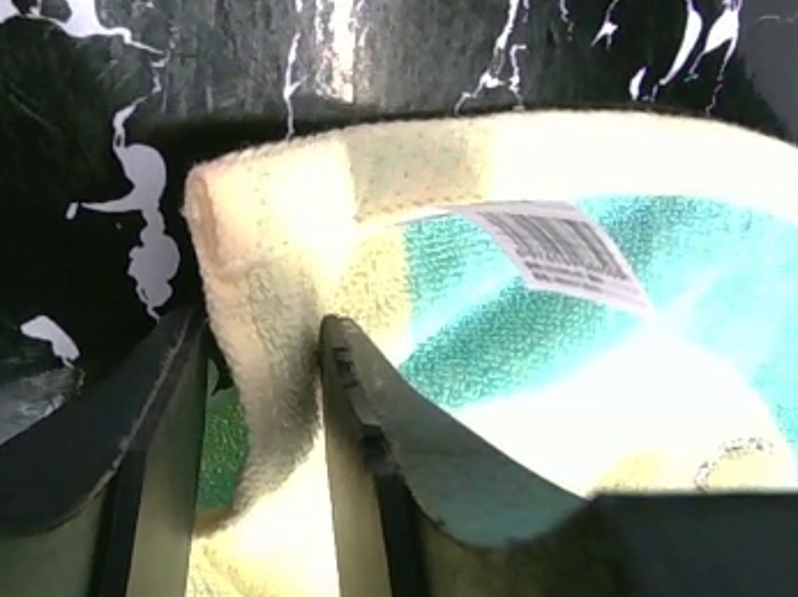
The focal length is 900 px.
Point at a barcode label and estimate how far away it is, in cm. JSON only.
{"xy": [559, 250], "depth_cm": 17.6}
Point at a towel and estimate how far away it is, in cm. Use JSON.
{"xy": [646, 300], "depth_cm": 19.8}
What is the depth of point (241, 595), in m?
0.17
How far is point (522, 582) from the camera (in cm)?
4.5
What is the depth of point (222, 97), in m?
0.14
